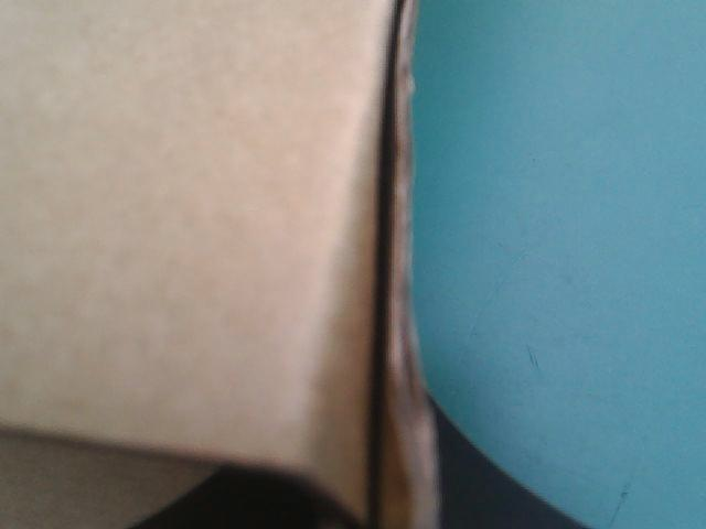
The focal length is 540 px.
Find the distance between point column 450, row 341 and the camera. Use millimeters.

223

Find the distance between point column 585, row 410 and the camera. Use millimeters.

199

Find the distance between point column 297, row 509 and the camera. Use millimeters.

62

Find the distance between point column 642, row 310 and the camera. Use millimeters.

211

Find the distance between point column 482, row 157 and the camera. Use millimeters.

258

